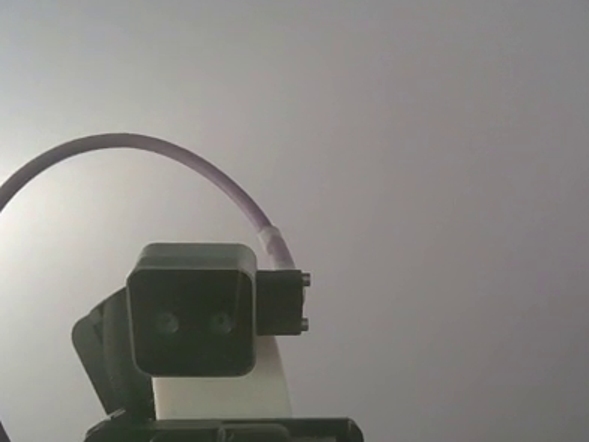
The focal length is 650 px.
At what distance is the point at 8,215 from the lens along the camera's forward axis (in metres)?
0.752

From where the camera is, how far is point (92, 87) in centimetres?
75.8

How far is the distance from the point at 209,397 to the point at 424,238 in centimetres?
51.5

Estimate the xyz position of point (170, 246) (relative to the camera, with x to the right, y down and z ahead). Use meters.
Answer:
(-0.045, 0.010, 0.239)

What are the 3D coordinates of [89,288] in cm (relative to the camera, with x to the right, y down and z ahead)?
(-22.9, 7.7, 73.5)

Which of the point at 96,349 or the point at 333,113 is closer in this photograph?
the point at 96,349

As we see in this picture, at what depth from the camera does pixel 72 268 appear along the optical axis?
2.422 feet

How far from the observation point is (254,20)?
74.7 cm

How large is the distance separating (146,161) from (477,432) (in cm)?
47.3

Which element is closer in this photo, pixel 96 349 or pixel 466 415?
pixel 96 349

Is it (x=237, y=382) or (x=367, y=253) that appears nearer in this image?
(x=237, y=382)

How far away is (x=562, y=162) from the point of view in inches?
27.67

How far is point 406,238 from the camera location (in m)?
0.711

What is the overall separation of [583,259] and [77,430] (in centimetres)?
59.3

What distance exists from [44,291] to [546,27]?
0.631 metres

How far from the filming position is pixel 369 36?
0.734 m

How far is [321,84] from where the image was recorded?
73.4cm

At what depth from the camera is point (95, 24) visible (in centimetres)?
76.4

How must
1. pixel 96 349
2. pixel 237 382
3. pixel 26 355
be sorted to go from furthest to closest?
pixel 26 355, pixel 96 349, pixel 237 382

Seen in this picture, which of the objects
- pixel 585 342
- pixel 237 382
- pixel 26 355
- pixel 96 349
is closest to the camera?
pixel 237 382

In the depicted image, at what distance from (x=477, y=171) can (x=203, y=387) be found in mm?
549

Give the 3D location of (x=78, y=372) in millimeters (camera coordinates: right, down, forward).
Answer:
(-241, 171, 727)

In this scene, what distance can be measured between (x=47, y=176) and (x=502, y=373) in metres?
0.554
